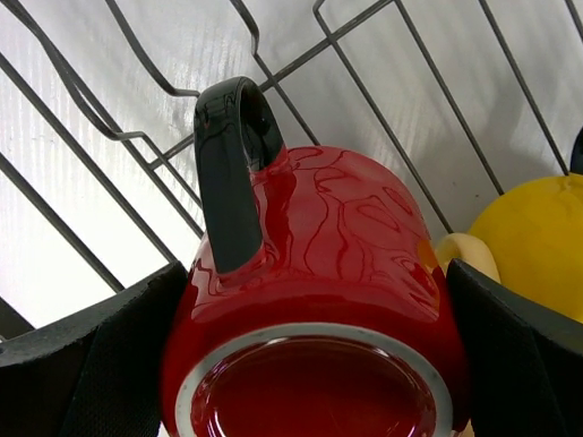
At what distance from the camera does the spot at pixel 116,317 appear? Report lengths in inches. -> 4 inches.
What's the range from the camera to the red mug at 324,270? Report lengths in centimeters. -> 10 centimeters.
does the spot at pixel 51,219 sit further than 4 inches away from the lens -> Yes.
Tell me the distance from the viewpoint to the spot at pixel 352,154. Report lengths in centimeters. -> 16 centimeters.
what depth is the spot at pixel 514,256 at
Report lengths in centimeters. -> 17 centimeters.
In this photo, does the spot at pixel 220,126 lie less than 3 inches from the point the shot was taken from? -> No.
